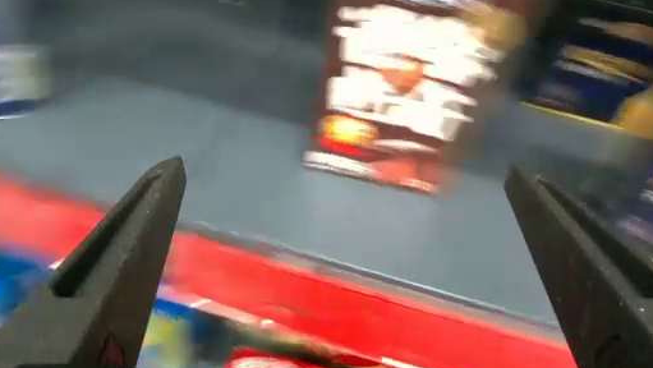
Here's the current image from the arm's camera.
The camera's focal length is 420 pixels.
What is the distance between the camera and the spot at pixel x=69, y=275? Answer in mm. 79 mm
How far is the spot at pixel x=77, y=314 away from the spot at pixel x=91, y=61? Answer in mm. 346 mm
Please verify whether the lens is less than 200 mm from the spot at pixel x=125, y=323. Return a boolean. true
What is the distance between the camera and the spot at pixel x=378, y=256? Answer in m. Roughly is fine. 0.25 m
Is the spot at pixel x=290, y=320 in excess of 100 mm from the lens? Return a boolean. true
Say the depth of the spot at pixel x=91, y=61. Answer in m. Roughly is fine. 0.35 m
